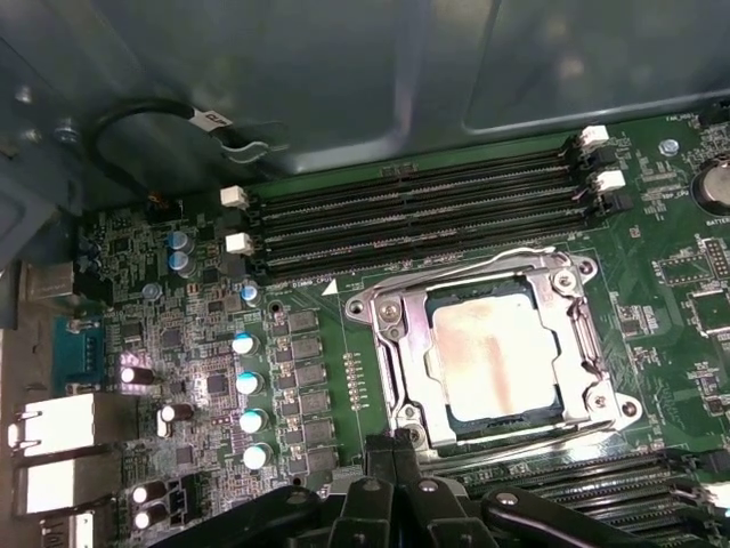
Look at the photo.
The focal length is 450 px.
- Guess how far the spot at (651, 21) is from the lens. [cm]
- I'd say 14.7 centimetres.
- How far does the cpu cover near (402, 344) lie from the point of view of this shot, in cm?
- Its depth is about 17.2 centimetres.
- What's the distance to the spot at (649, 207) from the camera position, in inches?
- It's about 7.5 inches away.
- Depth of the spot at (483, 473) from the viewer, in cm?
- The camera is 16.2 centimetres from the spot at (483, 473).
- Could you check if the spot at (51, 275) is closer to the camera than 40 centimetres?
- yes
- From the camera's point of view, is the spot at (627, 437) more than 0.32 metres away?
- no
